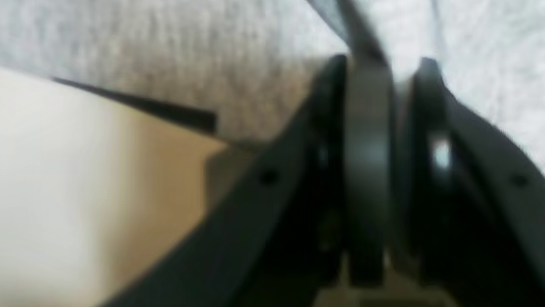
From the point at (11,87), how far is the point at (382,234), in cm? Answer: 9.7 centimetres
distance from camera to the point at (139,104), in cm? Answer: 13.5 centimetres
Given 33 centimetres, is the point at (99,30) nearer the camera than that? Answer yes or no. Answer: yes
